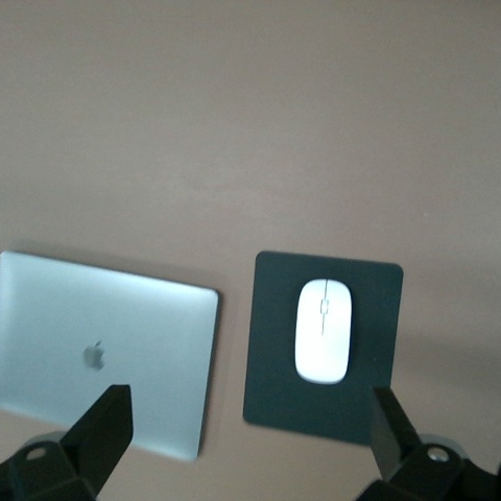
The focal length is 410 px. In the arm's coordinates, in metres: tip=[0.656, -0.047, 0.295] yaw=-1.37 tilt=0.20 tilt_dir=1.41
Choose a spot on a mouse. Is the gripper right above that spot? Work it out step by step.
Mouse: pixel (325, 302)
Where the gripper would land: (314, 307)
Offset right in the picture ≈ 0.011 m
Offset up in the picture ≈ 0.006 m
Picture right, in the arm's axes = (cos(yaw), sin(yaw)) = (cos(-1.37), sin(-1.37)) = (0.199, -0.980)
Picture up, in the arm's axes = (-sin(yaw), cos(yaw)) = (0.980, 0.199)
Move = offset right × picture right + offset up × picture up = 0.011 × (0.199, -0.980) + 0.006 × (0.980, 0.199) = (0.008, -0.010) m
Goal = tip + move = (0.656, -0.047) + (0.008, -0.010) = (0.664, -0.057) m
Length of the move = √(0.008² + (-0.010)²) = 0.013 m
Lined up (within 0.02 m)? 0.013 < 0.02, so yes
